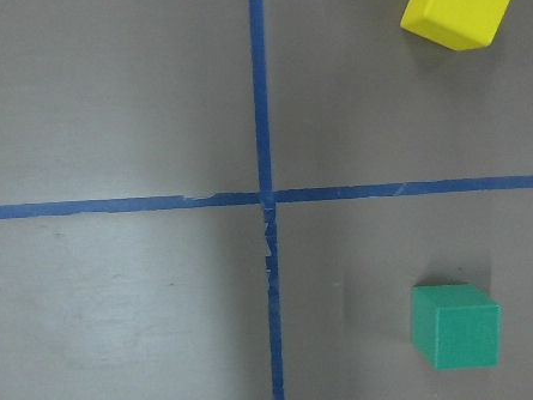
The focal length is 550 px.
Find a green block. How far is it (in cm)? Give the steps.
Pixel: (454, 319)
Edges: (411, 329), (499, 324)
Size in pixels = √((499 − 411)² + (329 − 324)²) = 88 px
Real size ≈ 7.1 cm
Depth = focal length × real size ÷ size in pixels = 550 × 7.1 ÷ 88 = 44.4 cm
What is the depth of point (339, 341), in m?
0.485
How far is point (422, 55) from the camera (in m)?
0.448
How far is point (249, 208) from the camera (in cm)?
45.9
